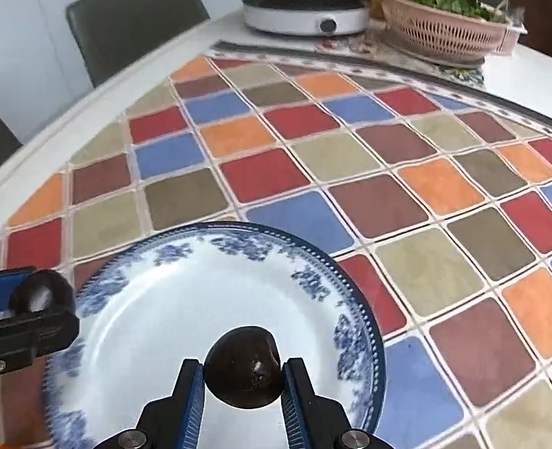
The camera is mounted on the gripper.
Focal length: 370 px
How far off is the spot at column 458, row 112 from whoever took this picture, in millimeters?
Looks like 432 millimeters.
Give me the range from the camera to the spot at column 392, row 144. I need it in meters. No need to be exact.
It's roughly 0.37 meters from the lens.
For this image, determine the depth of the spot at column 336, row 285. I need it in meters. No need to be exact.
I'd estimate 0.24 meters.
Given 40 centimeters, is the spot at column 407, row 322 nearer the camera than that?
Yep.
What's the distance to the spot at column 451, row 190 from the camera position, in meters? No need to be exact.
0.33 meters.
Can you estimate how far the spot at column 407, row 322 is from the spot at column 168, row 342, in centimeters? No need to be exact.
Best guess: 16 centimeters.
